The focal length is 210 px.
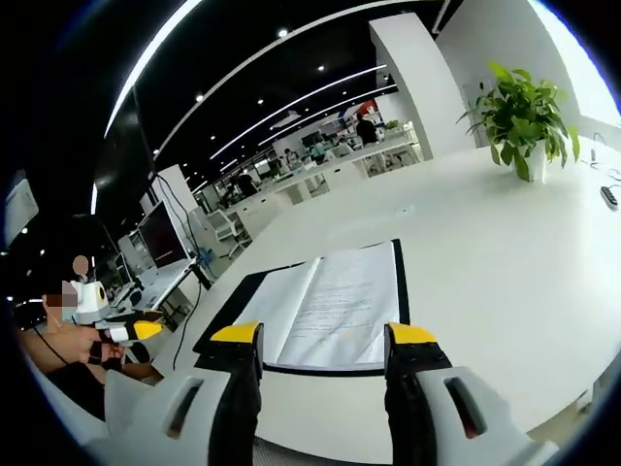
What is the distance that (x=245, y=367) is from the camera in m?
0.065

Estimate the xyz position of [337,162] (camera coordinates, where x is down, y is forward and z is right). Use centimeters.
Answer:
(-102.3, 266.5, 25.3)

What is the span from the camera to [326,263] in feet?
1.565

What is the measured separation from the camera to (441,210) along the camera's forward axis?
47.7 centimetres

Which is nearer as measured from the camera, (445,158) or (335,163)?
(445,158)

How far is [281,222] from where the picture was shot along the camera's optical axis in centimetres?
106.0

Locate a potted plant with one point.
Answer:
(519, 111)

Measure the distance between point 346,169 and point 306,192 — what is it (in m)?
1.374

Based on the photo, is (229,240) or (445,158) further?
(229,240)

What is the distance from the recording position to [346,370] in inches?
9.05

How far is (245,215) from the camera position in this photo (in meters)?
2.901

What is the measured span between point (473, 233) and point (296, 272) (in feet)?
1.410

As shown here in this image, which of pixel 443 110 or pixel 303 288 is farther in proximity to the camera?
pixel 443 110

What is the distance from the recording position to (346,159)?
2.533m

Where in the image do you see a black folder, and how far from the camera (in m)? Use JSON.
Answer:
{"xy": [400, 277], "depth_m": 0.344}

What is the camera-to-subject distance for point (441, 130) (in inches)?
81.18

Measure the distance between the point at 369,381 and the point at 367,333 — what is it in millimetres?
72

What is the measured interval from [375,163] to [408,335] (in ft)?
15.315

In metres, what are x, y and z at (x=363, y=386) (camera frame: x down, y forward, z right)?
(0.184, 0.199, 0.055)
